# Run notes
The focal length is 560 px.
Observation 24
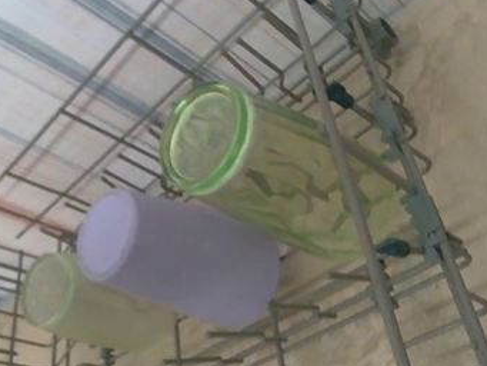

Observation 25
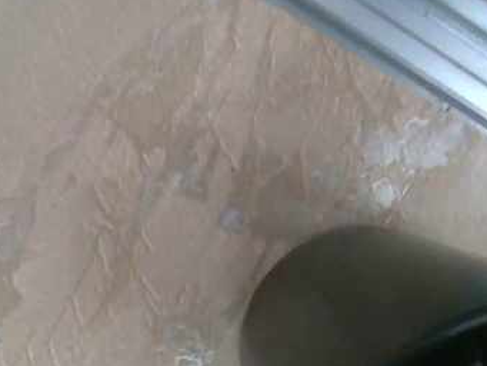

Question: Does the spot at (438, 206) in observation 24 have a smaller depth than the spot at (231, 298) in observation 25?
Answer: Nope.

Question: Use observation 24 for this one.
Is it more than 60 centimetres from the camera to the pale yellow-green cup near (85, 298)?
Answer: Nope.

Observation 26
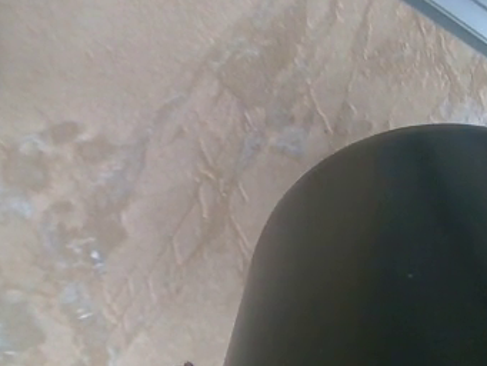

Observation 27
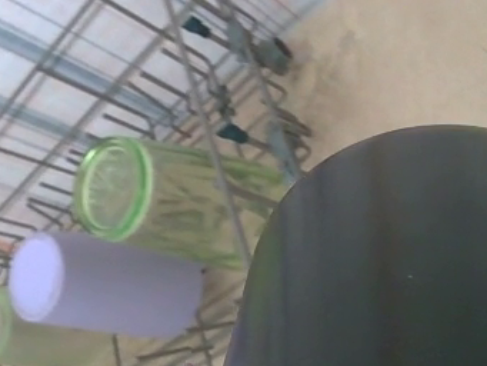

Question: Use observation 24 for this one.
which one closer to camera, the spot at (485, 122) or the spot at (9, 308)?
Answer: The spot at (485, 122).

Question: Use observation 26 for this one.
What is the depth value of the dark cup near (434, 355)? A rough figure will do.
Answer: Roughly 6 centimetres.

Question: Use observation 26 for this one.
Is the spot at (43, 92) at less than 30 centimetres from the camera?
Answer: Yep.

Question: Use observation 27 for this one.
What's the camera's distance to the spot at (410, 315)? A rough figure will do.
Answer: Roughly 7 centimetres.

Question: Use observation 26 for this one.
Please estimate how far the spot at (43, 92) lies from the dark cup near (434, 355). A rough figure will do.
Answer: Roughly 17 centimetres.

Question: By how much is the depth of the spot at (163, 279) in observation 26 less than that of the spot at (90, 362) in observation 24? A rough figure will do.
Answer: 43 centimetres.

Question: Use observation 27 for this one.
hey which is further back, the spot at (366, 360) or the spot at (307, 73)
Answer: The spot at (307, 73).

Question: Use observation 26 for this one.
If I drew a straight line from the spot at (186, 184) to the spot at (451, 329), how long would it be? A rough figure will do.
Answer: Roughly 14 centimetres.

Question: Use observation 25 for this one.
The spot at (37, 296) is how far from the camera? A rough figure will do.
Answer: Roughly 17 centimetres.

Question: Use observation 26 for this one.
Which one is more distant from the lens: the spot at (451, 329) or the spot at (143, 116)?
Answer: The spot at (143, 116).

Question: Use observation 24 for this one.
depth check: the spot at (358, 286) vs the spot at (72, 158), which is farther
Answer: The spot at (72, 158).

